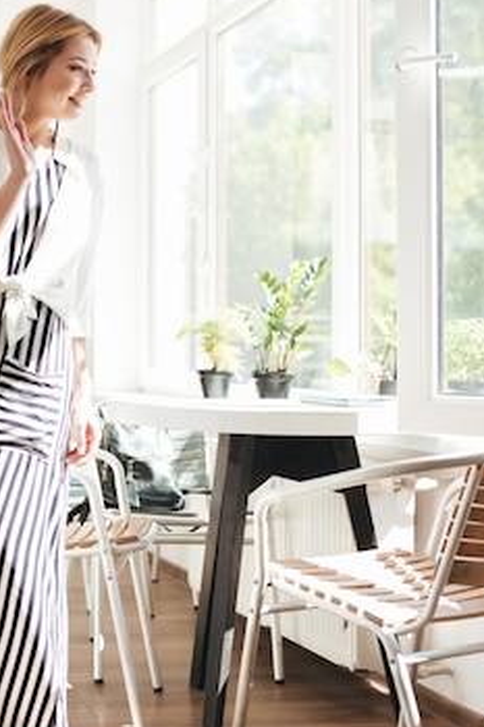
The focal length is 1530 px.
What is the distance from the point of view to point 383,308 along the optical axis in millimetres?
4736

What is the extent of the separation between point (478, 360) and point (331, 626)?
1.10 meters

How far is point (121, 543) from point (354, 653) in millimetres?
755

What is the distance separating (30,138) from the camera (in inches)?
113

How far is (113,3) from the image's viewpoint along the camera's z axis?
7360 millimetres

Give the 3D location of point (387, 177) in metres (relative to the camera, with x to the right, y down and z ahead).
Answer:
(0.45, -0.58, 4.72)

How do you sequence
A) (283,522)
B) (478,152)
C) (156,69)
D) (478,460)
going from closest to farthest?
(478,460) → (478,152) → (283,522) → (156,69)

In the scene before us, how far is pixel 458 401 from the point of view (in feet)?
10.6

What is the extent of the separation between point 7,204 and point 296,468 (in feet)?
4.39

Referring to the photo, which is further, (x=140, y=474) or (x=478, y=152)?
(x=140, y=474)

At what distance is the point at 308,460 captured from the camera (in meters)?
3.70

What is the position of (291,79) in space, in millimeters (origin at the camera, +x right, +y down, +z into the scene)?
(182, -1030, 5505)

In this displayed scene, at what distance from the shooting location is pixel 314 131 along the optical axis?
17.3 ft

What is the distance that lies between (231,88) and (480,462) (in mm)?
3846

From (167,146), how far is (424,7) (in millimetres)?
3958

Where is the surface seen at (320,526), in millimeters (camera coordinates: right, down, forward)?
(208, 429, 4072)

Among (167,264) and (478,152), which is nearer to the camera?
(478,152)

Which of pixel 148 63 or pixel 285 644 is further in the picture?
pixel 148 63

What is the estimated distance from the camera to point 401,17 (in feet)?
10.8

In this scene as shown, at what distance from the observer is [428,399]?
3284 mm

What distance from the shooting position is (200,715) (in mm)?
3692

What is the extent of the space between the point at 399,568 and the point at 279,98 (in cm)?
289

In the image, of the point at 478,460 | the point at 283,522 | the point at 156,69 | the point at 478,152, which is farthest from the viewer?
the point at 156,69
